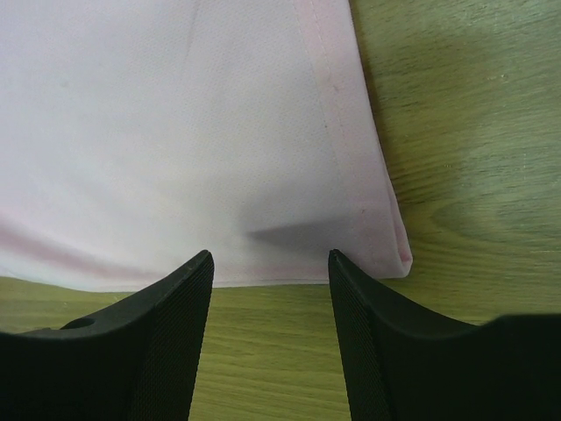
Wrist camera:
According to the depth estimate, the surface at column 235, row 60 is 13.4 cm from the camera.
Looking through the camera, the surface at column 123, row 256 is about 20.3 cm away.
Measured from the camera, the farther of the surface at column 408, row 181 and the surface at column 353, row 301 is the surface at column 408, row 181.
